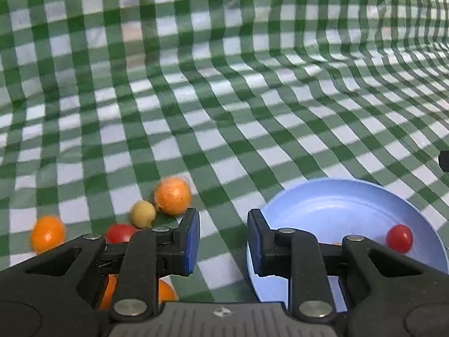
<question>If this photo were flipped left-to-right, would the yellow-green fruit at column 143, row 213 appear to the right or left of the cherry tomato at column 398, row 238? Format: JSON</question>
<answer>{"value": "right"}</answer>
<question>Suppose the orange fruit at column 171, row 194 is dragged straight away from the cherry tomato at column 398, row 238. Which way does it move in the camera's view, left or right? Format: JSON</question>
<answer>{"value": "left"}</answer>
